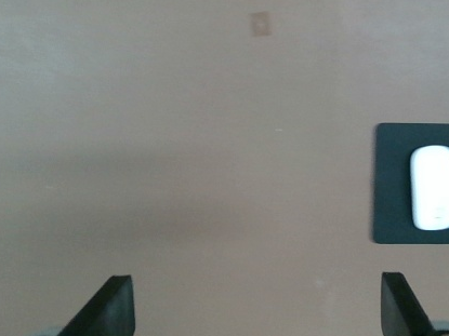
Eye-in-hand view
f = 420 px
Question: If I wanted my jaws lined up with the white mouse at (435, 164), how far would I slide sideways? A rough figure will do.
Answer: Should be 20 centimetres right.

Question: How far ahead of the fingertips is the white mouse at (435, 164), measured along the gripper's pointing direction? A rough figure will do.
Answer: 37 centimetres forward.

